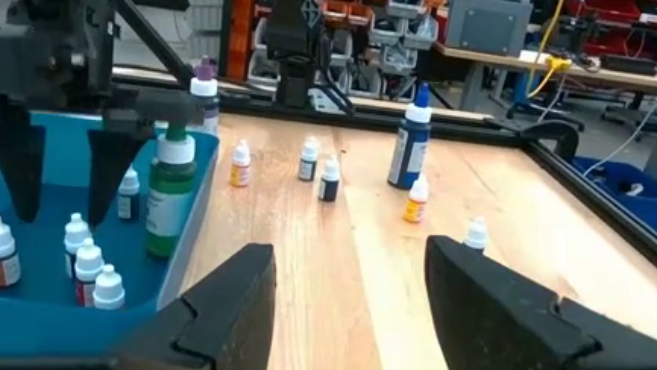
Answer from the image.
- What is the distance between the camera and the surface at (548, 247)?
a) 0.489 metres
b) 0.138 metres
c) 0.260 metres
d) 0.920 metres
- a)
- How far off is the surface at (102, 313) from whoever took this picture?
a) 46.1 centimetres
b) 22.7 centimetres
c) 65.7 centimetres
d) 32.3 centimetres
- b)
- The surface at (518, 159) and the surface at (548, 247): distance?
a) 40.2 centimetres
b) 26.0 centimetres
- b)
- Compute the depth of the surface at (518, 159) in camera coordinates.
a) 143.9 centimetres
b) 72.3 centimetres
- b)
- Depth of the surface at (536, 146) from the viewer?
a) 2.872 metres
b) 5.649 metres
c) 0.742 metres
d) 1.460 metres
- c)
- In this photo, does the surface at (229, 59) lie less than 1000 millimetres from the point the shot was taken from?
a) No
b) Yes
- a)
